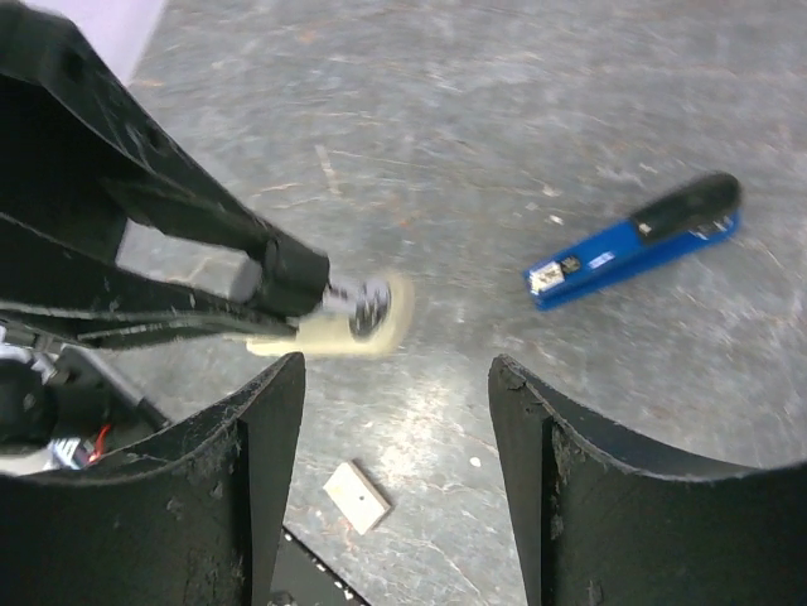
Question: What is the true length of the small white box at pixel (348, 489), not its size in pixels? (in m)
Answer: 0.054

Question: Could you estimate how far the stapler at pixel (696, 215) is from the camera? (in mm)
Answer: 303

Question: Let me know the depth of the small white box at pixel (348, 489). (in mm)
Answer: 423

